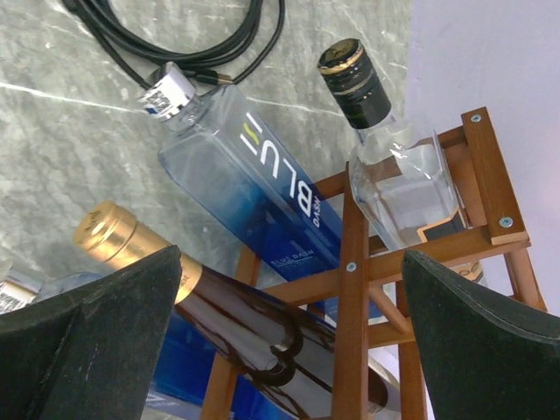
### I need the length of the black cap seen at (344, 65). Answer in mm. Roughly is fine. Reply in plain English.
Somewhere around 52 mm.

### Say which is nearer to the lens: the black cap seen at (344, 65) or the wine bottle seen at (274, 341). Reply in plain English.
That's the black cap.

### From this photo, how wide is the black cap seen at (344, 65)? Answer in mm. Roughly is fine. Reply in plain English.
Approximately 28 mm.

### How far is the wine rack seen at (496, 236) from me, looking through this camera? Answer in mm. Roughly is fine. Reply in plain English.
Depth: 231 mm.

